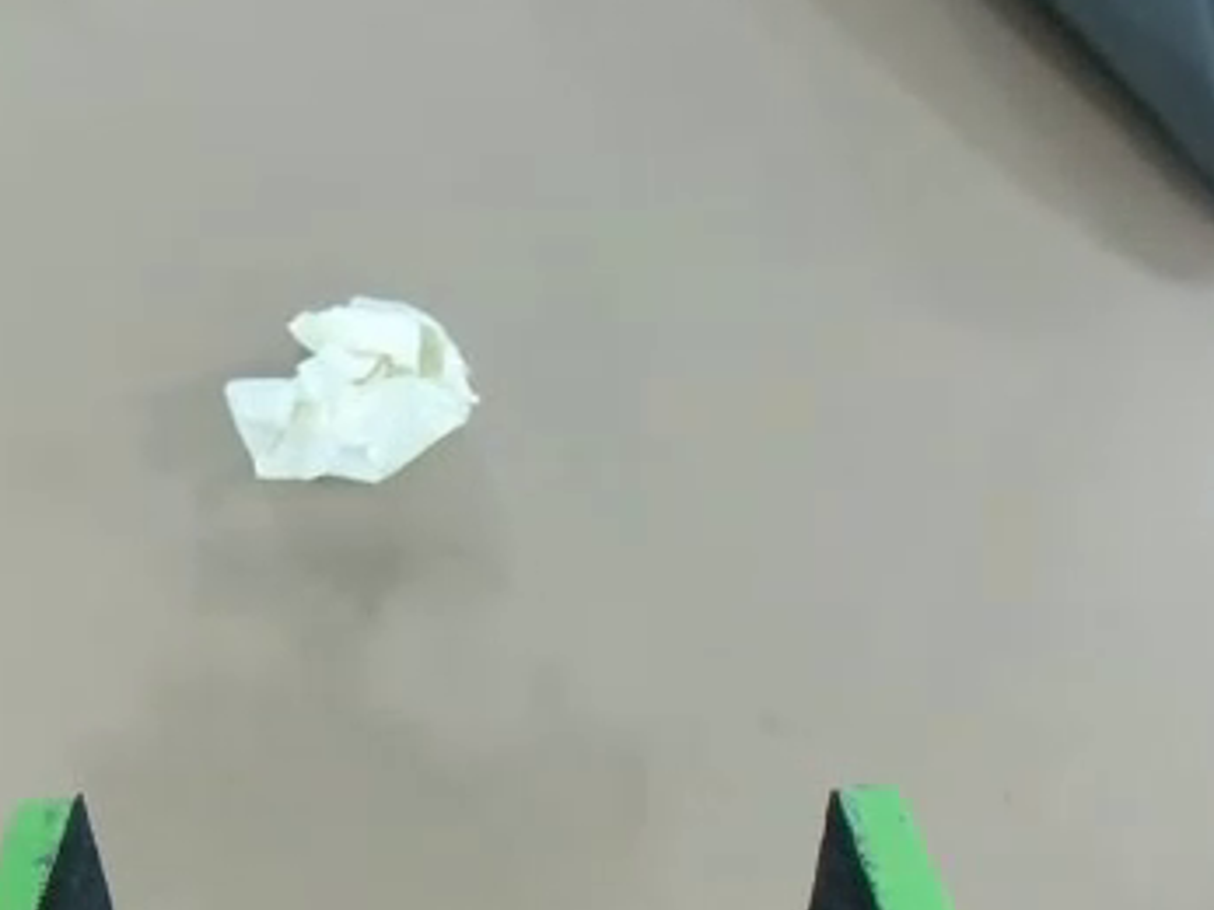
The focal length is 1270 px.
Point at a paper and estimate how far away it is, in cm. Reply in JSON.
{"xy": [383, 390], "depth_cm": 34.8}
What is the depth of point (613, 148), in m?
0.405
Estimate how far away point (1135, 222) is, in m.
0.430
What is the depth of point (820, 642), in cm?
38.6
